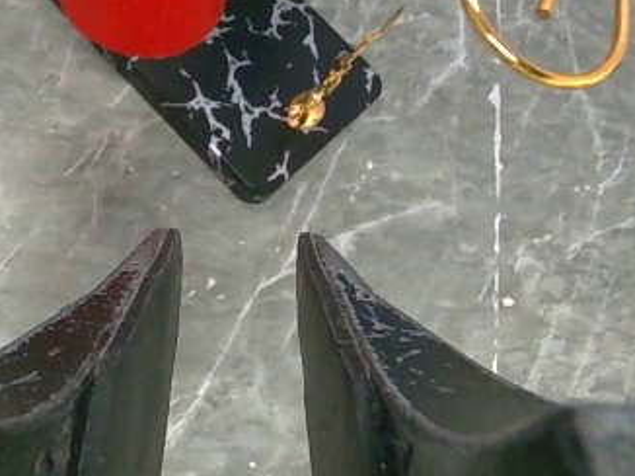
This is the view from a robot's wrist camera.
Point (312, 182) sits 19.7 inches from the camera.
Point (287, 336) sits 18.0 inches from the camera.
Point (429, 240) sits 20.5 inches from the camera.
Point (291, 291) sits 18.4 inches from the camera.
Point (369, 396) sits 3.1 inches from the camera.
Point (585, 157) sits 23.9 inches from the camera.
